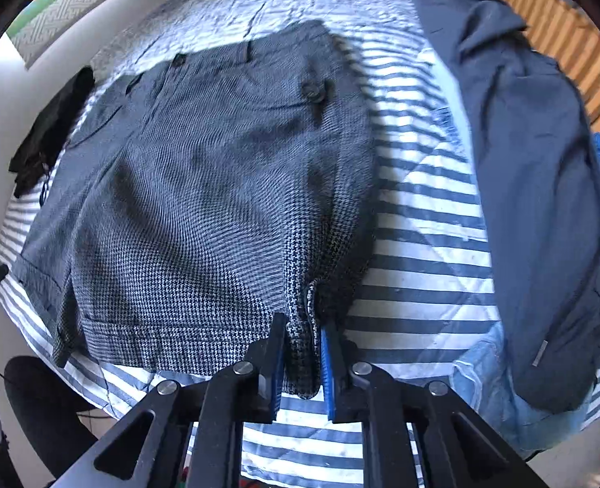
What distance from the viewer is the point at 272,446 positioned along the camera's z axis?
134 mm

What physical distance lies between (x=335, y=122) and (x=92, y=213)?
9.39 inches

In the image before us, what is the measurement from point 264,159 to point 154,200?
10.0 cm

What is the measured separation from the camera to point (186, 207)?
0.177m

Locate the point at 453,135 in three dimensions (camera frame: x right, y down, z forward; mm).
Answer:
(151, -109, 197)

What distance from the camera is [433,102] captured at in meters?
0.210

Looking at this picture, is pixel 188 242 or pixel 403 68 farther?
pixel 403 68

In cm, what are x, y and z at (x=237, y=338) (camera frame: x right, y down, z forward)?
(-3.6, 5.4, 13.4)

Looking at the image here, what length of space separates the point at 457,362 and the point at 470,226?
0.355 ft

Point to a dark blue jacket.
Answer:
(535, 186)

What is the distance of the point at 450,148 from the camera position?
19.3cm

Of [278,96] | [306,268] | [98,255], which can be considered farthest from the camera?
[278,96]

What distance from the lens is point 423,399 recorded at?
2.40 inches

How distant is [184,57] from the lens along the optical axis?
26.4 cm

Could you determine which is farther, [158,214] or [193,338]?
[158,214]

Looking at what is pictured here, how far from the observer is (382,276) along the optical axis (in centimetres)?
16.7

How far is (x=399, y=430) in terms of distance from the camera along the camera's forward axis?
47 mm

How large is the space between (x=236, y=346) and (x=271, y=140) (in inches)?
6.31
